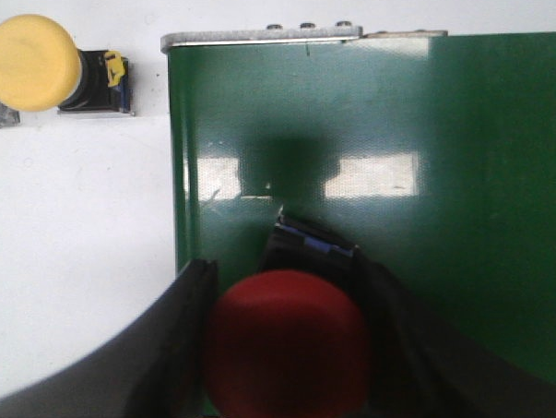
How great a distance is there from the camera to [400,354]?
0.253 feet

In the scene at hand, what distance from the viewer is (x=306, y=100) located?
0.18 metres

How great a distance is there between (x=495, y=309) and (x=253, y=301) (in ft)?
0.40

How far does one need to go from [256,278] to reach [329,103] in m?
0.09

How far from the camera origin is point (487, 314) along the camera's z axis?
0.18m

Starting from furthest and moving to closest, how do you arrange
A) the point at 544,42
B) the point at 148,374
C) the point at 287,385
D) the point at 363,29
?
the point at 363,29
the point at 544,42
the point at 287,385
the point at 148,374

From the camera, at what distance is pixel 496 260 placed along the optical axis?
17.7 centimetres

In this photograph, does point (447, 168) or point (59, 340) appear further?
point (59, 340)

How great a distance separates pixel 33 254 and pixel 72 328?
0.153 ft

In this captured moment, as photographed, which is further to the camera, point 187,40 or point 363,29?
point 363,29

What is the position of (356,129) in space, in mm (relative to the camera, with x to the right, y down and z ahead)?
(31, -31, 176)

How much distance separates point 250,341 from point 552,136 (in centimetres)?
14.4

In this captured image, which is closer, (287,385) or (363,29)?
(287,385)

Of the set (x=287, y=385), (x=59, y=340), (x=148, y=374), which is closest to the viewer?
(x=148, y=374)

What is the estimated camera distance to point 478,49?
0.558 feet

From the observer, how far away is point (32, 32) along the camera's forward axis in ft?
0.57

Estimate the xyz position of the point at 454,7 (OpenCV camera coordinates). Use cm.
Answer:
(9.3, -10.6, 23.6)

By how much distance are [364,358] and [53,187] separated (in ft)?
0.71

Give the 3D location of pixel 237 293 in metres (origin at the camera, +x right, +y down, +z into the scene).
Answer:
(-0.009, 0.019, 0.103)

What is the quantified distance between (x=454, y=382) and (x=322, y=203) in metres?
0.12

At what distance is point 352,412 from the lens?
98mm

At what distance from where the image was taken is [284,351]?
0.10 meters

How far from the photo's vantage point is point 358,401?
0.324ft
